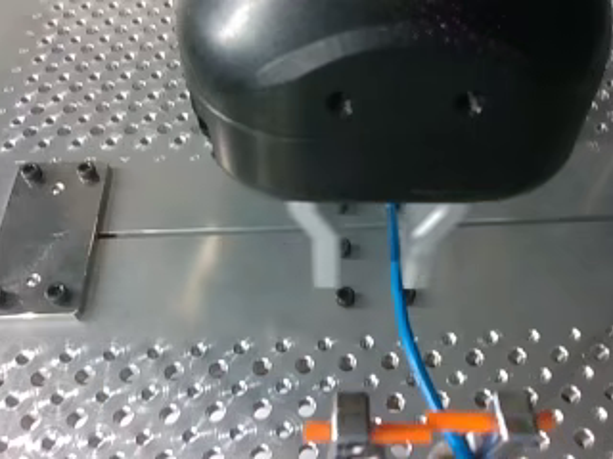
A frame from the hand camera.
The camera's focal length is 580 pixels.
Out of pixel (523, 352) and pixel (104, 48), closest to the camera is pixel (523, 352).
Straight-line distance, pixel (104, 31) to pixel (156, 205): 167 mm.
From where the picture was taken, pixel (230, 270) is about 302 mm away.
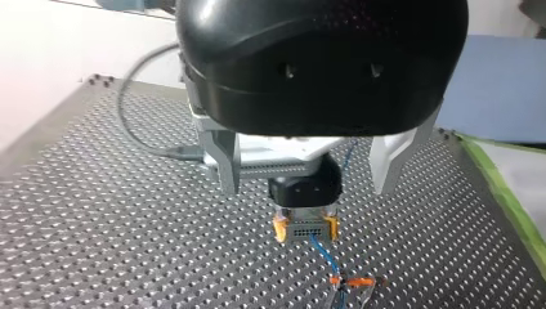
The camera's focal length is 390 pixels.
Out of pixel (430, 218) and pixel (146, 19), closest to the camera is pixel (430, 218).
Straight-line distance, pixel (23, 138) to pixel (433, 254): 640 mm.
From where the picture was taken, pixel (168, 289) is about 428 mm away.
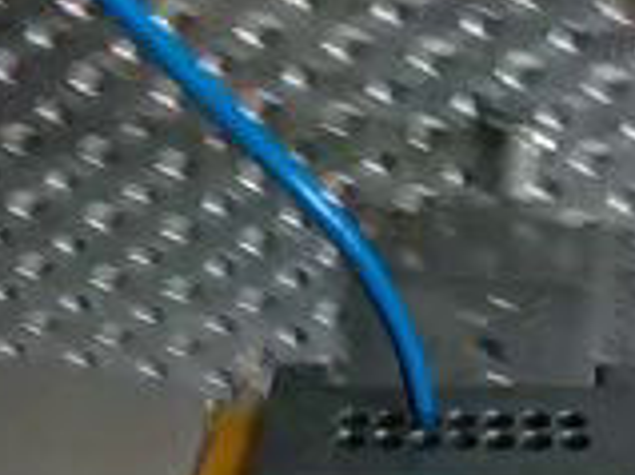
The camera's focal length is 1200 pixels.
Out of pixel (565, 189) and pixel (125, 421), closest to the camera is pixel (565, 189).
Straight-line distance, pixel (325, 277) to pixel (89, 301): 68 mm.
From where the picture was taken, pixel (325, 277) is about 318 mm away.
